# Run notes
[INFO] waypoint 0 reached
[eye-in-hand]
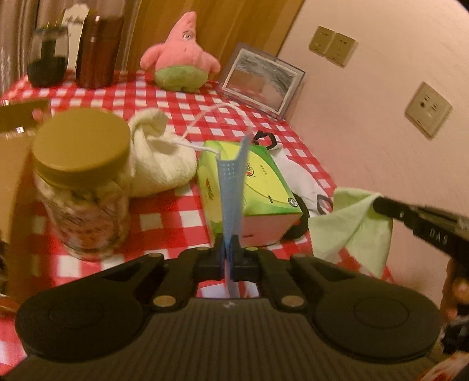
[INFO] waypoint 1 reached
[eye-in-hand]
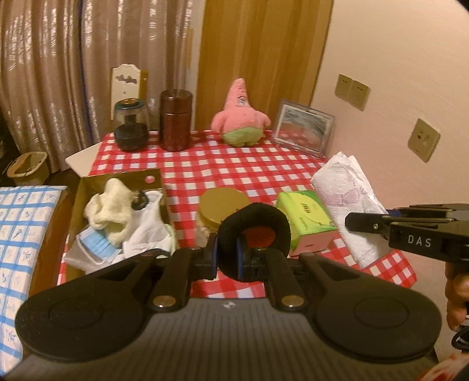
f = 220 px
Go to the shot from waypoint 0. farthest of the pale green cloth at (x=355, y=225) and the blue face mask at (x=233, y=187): the pale green cloth
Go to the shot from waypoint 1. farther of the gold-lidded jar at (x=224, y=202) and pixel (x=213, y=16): pixel (x=213, y=16)
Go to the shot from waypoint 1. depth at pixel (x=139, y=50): 127.5 cm
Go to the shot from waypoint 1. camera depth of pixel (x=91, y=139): 156.8 cm
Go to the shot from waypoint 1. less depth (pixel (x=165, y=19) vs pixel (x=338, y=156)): pixel (x=338, y=156)
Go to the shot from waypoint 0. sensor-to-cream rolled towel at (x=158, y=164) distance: 27.3 cm
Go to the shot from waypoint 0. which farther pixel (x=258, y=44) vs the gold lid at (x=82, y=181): pixel (x=258, y=44)
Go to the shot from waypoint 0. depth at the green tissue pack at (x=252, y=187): 24.6 cm
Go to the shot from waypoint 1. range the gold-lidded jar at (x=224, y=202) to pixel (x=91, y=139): 171.9 cm
